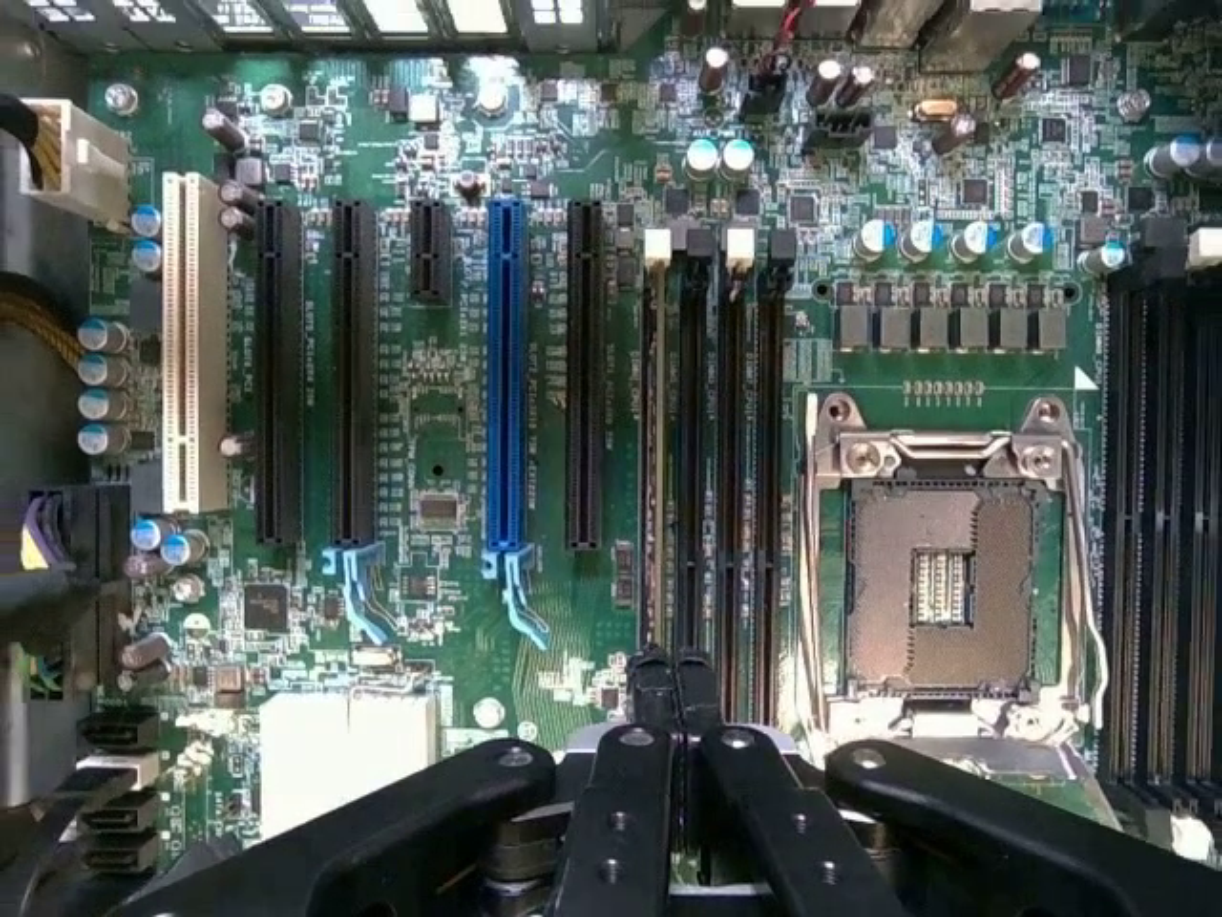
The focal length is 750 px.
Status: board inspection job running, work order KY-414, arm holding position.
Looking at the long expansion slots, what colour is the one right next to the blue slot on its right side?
Black
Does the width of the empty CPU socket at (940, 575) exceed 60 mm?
no
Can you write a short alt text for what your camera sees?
A black robotic gripper hovers over a green computer motherboard with expansion slots, memory slots and a CPU socket.
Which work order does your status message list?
KY-414
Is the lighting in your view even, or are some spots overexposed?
Some spots are overexposed, such as the bright white block near the lower left.
